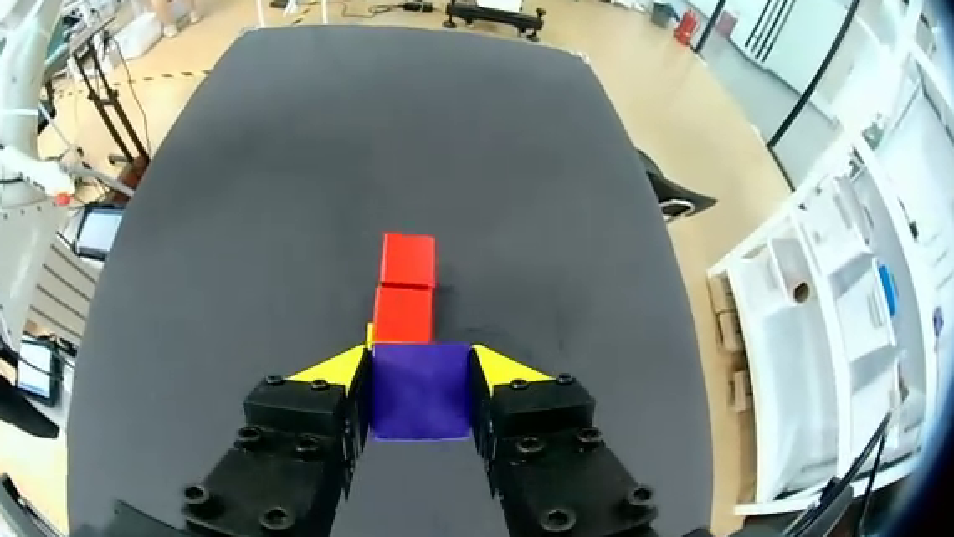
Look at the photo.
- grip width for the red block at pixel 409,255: 29 mm
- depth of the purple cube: 104 mm
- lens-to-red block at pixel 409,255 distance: 193 mm
